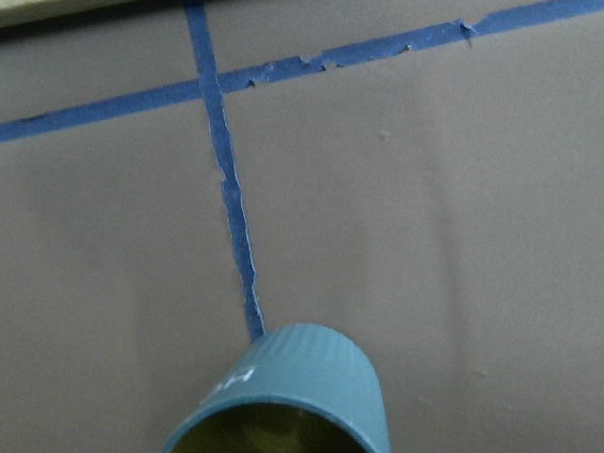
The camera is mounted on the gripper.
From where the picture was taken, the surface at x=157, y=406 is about 26.3cm away.
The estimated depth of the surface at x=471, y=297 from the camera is 24.2cm.
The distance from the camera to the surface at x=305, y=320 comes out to 25.2cm.
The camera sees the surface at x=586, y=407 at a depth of 23.8cm.
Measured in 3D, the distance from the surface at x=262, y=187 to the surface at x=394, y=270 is 7.8cm.
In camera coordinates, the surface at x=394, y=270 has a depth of 24.5cm.
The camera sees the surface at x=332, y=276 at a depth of 24.9cm.
